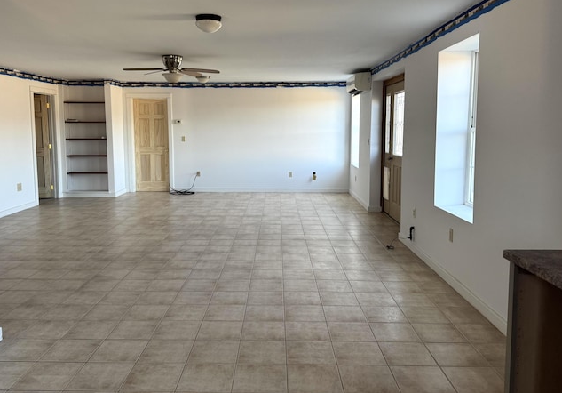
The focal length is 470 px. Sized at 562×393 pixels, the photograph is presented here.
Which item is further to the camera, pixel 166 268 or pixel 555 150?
pixel 166 268

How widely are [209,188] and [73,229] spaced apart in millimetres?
3944

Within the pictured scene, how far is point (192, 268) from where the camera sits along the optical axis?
14.6 ft

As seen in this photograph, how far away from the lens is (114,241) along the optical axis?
18.1ft

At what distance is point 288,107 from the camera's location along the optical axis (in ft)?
31.6

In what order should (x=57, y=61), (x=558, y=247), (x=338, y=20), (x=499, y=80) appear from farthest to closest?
(x=57, y=61)
(x=338, y=20)
(x=499, y=80)
(x=558, y=247)

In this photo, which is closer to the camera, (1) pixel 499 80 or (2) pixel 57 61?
(1) pixel 499 80

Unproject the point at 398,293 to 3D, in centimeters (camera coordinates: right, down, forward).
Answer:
(94, 78, 375)

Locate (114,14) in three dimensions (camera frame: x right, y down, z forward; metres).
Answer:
(-1.42, -1.54, 3.96)

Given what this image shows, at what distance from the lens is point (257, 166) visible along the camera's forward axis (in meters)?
9.85

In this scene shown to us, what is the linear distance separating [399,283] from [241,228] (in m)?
2.71

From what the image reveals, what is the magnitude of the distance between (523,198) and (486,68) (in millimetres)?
1041

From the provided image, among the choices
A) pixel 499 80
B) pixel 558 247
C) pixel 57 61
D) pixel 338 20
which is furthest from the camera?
pixel 57 61

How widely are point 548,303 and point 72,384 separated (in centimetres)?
222

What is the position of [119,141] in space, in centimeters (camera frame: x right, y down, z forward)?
(-321, -109, 930)

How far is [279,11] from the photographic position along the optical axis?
384cm

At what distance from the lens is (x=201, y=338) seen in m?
2.95

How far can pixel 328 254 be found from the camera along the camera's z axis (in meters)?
4.94

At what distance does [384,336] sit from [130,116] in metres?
7.95

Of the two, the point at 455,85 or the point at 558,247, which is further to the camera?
the point at 455,85

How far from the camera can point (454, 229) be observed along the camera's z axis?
3912 mm

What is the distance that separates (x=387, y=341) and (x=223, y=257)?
234 cm

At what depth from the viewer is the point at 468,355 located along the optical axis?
271 centimetres
